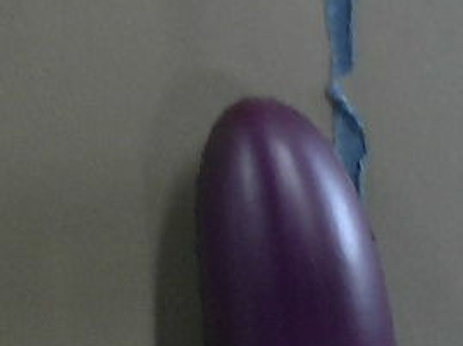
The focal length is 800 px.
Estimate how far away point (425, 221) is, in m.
0.218
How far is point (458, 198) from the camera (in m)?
0.221
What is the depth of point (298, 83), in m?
0.214
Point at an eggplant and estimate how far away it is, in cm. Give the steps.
Pixel: (296, 308)
Opposite edges: (202, 289), (382, 277)
Size in pixels = √((382 − 202)² + (289 − 277)²) = 180 px
Actual size ≈ 4.1 cm
Distance = focal length × actual size / size in pixels = 800 × 4.1 / 180 = 18.2 cm
